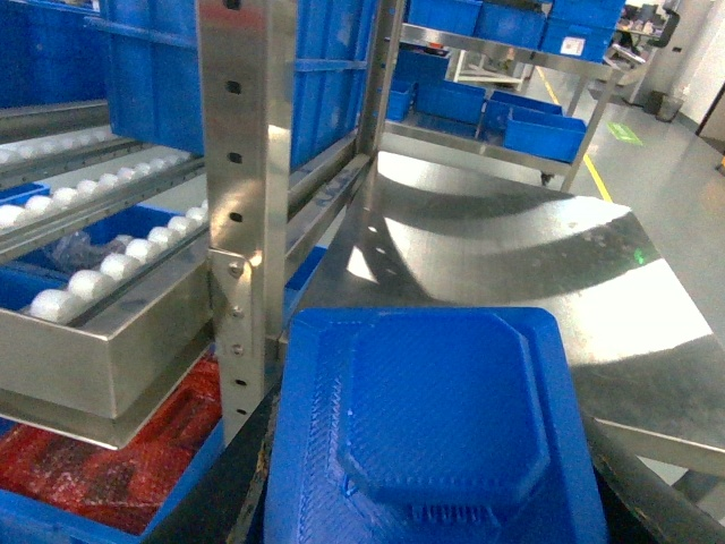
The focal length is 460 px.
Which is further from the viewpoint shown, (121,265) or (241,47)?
(121,265)

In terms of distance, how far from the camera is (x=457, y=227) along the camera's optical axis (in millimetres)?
764

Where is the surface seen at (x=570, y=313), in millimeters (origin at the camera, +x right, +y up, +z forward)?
(258, -39, 600)

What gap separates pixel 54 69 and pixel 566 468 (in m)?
0.997

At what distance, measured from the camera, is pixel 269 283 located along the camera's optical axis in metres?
0.405

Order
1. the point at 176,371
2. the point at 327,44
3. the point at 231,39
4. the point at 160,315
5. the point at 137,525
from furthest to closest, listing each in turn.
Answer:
1. the point at 327,44
2. the point at 137,525
3. the point at 176,371
4. the point at 160,315
5. the point at 231,39

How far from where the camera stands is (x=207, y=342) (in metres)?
0.435

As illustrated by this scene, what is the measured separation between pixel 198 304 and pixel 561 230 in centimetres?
65.1

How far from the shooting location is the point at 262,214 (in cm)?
35.6

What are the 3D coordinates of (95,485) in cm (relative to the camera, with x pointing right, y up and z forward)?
(-40.3, -29.3, 66.2)

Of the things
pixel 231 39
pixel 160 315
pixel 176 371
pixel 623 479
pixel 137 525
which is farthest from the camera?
pixel 137 525

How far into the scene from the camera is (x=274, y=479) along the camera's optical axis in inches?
2.46

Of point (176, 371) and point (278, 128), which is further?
point (176, 371)

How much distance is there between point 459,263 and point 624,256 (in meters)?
0.311

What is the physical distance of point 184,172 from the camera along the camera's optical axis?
0.720m

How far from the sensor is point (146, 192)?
2.088 ft

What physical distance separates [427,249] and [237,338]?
1.127ft

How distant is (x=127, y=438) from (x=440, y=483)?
33.7 centimetres

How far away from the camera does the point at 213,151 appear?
33.2cm

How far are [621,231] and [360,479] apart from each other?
91.9 cm

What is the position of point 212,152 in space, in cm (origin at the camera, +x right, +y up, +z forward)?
(-11.7, 9.6, 33.2)

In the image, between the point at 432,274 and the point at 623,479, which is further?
the point at 432,274

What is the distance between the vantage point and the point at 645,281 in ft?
2.300
